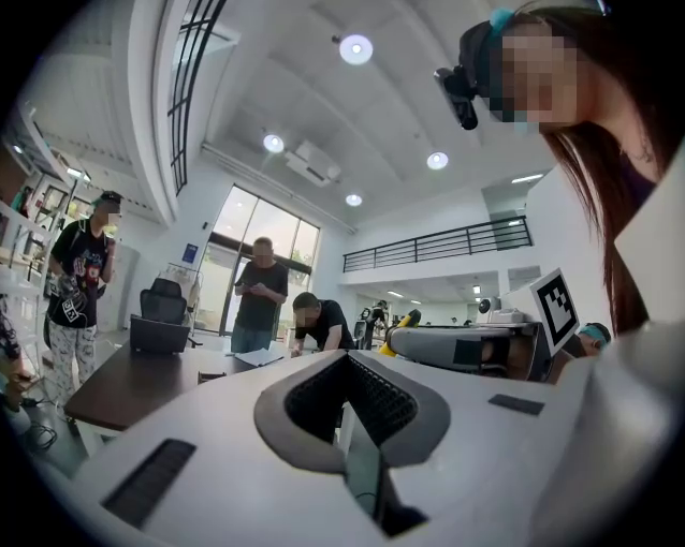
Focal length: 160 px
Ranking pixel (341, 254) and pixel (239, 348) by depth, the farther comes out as pixel (341, 254).
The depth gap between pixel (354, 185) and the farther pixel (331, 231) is 0.9 m.
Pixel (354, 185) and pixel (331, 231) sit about 1.9 m from each other.
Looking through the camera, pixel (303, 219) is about 5.3 m away.
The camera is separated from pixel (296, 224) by 5.2 m.
